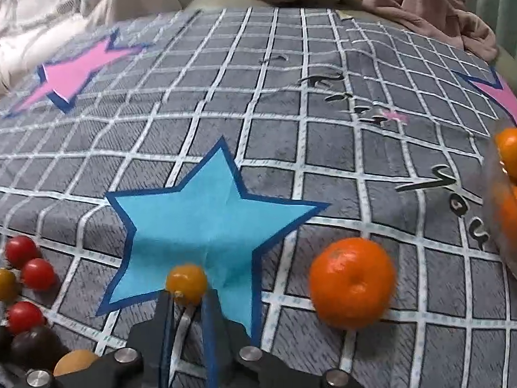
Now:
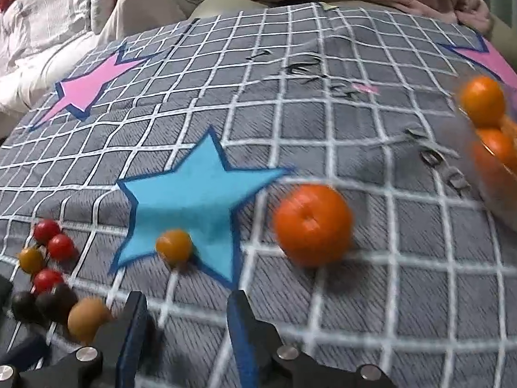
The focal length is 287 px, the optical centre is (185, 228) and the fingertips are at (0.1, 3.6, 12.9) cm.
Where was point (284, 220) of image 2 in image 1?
[324, 279]
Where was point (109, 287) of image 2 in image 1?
[99, 332]
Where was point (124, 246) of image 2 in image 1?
[118, 281]
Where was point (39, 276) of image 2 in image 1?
[14, 310]
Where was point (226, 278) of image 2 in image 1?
[245, 332]
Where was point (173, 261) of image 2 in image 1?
[186, 301]
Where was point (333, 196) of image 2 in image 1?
[377, 254]
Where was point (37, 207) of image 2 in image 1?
[9, 214]
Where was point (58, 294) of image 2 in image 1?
[39, 339]
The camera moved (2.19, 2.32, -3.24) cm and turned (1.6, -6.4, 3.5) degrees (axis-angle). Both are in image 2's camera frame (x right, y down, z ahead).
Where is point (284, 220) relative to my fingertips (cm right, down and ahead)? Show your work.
Match in image 1: (324, 279)
Lens distortion: too large to triangulate
Estimated depth ≈ 12.7 cm
Right of the camera ≈ 4.6 cm
Down from the camera ≈ -0.4 cm
Offset = (right, down, depth) - fingertips = (4.6, -0.4, 12.7) - (0.1, 3.6, 12.9) = (4.5, -4.0, -0.2) cm
Would the fingertips close on that exact spot? no
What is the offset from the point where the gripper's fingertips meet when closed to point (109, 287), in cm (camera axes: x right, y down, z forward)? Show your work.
Match in image 1: (99, 332)
Lens distortion: too large to triangulate
Estimated depth ≈ 17.5 cm
Right of the camera ≈ -4.8 cm
Down from the camera ≈ 3.8 cm
Offset = (right, down, depth) - fingertips = (-4.8, 3.8, 17.5) - (0.1, 3.6, 12.9) = (-4.9, 0.2, 4.6) cm
Would the fingertips close on that exact spot? no
